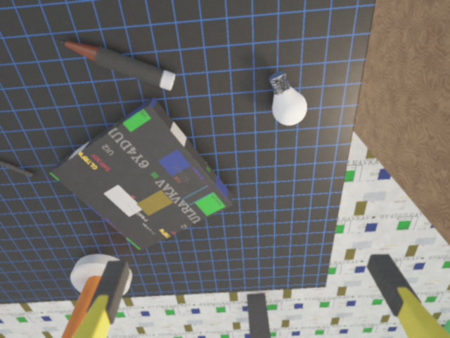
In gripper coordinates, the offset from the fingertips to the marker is 4.1 inches left, 1.5 inches up and 8.5 inches forward.
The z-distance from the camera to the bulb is 11.4 inches.
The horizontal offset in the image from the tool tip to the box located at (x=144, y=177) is 3.9 inches left.
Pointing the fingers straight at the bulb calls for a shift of 2.2 inches right and 0.2 inches up.
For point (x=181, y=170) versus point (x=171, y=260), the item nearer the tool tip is point (x=181, y=170).
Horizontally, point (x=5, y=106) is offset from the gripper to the left.
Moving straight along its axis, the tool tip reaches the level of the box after 8.5 inches.
